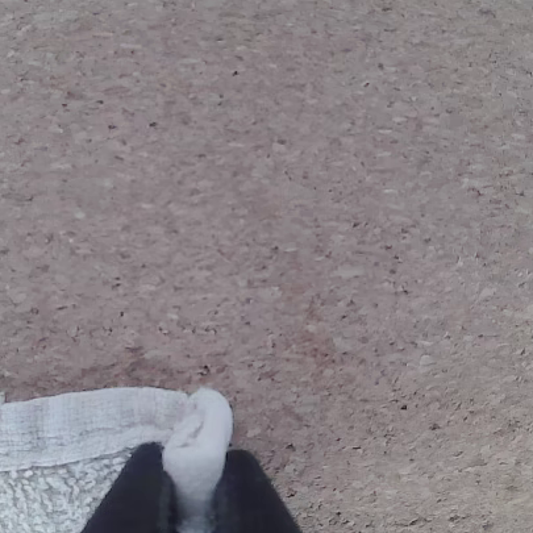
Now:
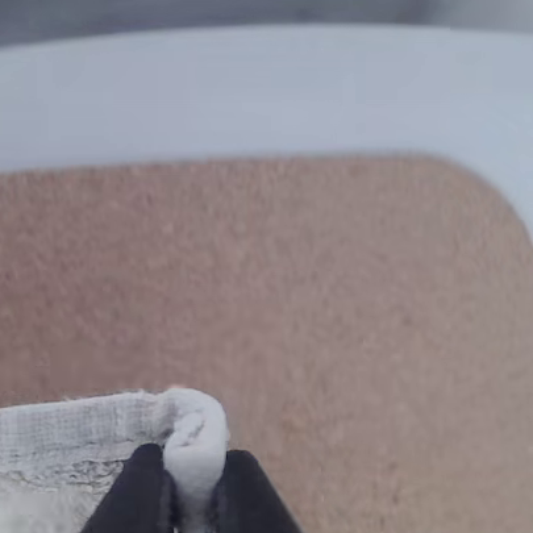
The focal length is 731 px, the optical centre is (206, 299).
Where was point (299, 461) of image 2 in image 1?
[342, 411]
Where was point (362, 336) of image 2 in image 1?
[459, 158]
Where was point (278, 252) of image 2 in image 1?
out of view
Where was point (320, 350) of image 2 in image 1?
[381, 184]
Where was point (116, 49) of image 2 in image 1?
out of view
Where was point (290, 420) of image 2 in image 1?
[323, 328]
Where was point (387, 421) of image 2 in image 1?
[507, 328]
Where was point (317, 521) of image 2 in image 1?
[374, 526]
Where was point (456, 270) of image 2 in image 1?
out of view
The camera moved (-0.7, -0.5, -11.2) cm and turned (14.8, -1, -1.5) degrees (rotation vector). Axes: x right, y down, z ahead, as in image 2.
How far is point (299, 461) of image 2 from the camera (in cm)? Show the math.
Same point in image 1: (342, 411)
Lens distortion: too large to triangulate
Depth by eye ≈ 20.8 cm
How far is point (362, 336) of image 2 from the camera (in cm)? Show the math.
Same point in image 1: (459, 158)
Lens distortion: too large to triangulate
Depth by eye ≈ 21.7 cm
